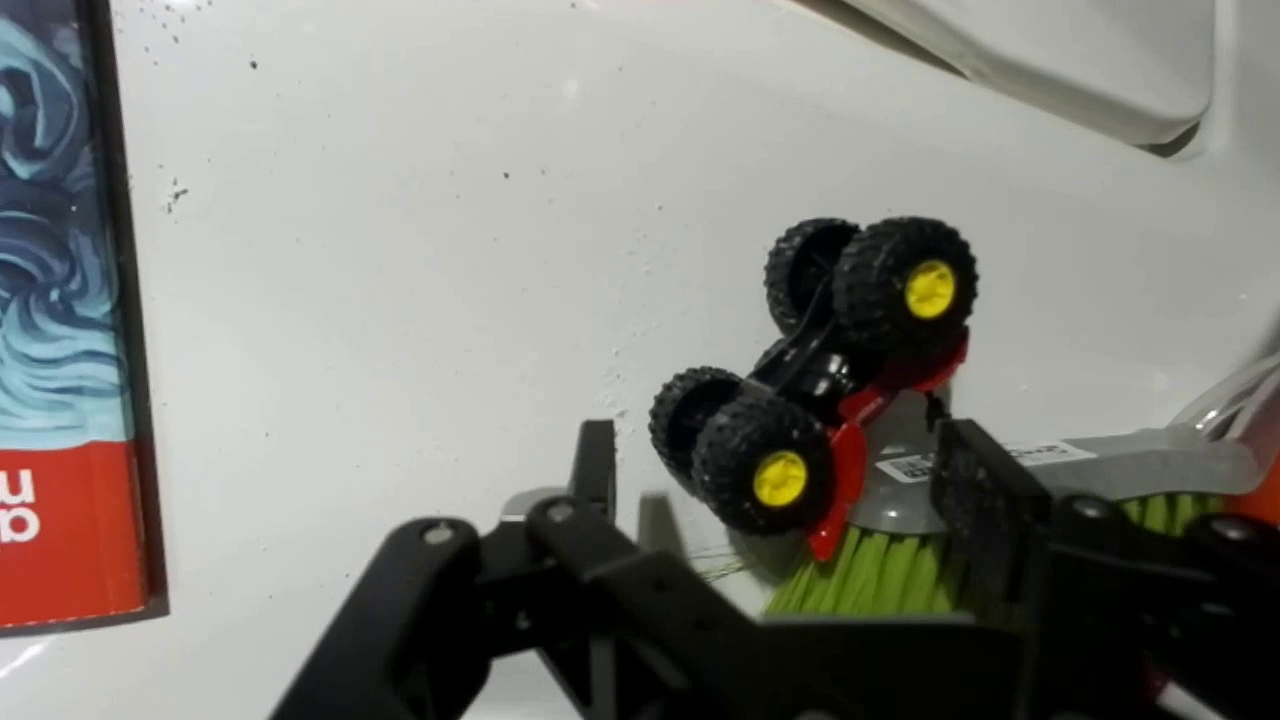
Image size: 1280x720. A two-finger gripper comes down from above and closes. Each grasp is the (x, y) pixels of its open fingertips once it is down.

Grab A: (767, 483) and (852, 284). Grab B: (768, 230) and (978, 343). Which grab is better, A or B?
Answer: B

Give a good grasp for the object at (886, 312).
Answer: [[725, 322], [889, 443]]

